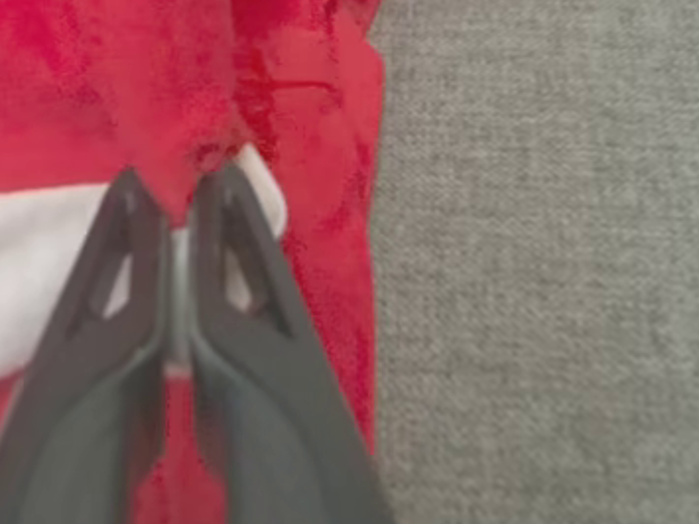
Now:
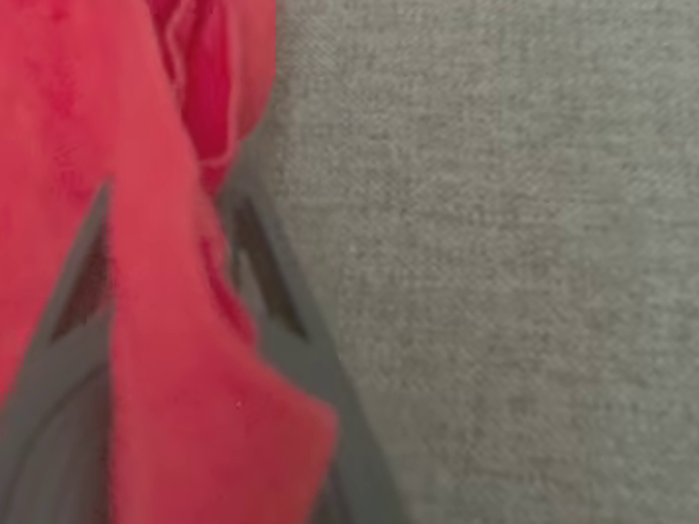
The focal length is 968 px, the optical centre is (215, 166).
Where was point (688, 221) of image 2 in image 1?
out of view
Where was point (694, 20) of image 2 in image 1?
out of view
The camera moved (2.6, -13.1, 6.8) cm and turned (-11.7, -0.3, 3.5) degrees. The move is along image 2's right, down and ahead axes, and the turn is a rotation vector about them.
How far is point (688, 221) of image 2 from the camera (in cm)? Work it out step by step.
Same point in image 1: out of view, so can't triangulate
Depth by eye ≈ 11.0 cm
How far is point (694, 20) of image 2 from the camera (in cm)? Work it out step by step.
Same point in image 1: out of view, so can't triangulate
Depth by eye ≈ 12.5 cm
